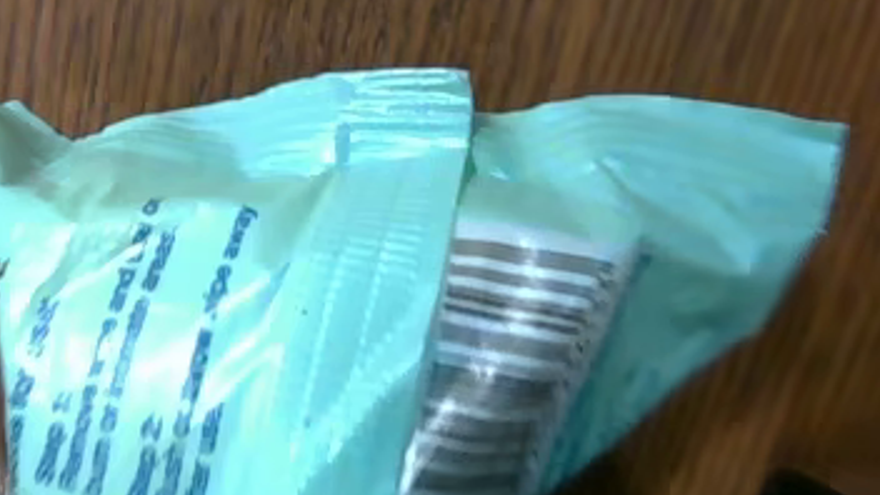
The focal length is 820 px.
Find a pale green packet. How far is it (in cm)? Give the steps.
Location: (218, 236)
Endpoints: (9, 391), (424, 372)
Apparent size = sqrt((424 - 9)**2 + (391 - 372)**2) = 415 px
Physical size ~ 3.3 cm
Depth = focal length * physical size / apparent size = 820 * 3.3 / 415 = 6.5 cm
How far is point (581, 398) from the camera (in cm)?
6.9
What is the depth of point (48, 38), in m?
0.10
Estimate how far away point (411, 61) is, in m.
0.10
